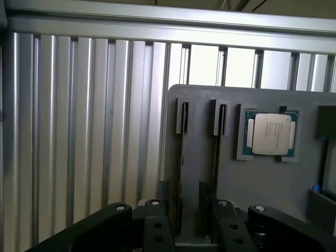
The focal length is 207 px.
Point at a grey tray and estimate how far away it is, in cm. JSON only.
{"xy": [262, 184], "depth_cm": 22.5}
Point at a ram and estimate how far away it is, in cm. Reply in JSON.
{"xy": [181, 174], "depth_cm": 21.8}
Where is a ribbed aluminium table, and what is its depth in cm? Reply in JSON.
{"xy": [78, 130], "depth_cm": 22.8}
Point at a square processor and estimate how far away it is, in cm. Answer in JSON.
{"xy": [270, 134], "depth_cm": 20.7}
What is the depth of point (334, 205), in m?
0.192
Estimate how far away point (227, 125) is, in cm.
19.7
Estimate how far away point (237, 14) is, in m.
0.219
